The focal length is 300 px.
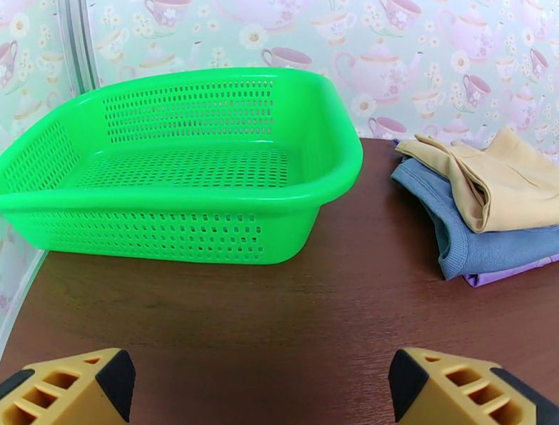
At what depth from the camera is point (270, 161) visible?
35.4 cm

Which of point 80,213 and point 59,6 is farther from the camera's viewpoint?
point 59,6

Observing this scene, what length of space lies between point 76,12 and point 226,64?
0.848 ft

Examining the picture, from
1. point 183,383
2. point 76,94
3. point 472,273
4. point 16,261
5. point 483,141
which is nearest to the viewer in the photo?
point 183,383

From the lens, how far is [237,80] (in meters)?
0.334

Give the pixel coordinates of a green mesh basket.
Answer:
[172, 165]

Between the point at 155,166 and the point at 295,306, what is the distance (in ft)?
0.810

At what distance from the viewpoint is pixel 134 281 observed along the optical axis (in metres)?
0.225

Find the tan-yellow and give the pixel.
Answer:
(504, 186)

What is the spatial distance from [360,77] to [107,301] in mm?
413

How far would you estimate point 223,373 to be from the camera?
171 mm

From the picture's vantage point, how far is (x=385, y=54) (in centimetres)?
36.6

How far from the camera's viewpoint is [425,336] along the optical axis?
18.8 cm

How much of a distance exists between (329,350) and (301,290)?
54 mm

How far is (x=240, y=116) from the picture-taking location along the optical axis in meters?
0.361

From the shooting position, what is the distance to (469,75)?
0.369 meters

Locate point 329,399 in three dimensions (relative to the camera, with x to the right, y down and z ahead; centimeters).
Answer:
(3.3, 11.6, 15.8)

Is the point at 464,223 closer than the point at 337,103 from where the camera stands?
Yes

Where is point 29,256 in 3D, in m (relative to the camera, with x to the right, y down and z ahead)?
(-0.314, 0.053, 0.272)
